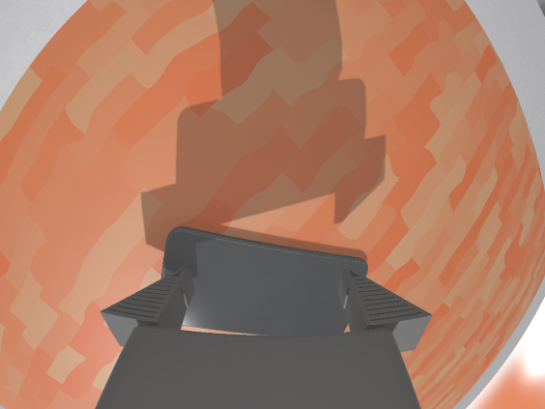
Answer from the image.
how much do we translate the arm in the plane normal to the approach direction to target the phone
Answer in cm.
Translate 0.5 cm left and 1.7 cm down.
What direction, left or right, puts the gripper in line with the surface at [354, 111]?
For the surface at [354, 111], it's right.
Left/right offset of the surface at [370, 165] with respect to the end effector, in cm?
Best guess: 8.0 cm right.
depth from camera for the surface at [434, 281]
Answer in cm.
About 23.6 cm from the camera.
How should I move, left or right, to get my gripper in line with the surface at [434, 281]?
Easy: right.
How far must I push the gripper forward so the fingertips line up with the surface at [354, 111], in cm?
7.1 cm or so.
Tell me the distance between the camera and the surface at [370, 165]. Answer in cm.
19.6 cm or so.
